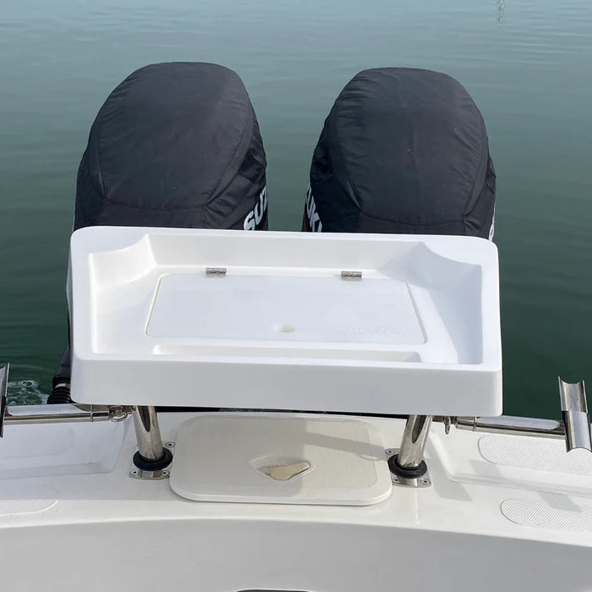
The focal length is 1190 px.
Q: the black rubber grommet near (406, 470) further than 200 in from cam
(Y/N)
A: N
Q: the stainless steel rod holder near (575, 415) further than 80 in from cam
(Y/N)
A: Y
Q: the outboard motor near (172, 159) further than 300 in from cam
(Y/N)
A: N
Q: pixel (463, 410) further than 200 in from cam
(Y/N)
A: N
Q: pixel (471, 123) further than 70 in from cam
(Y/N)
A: Y
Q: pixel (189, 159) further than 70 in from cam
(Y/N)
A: Y
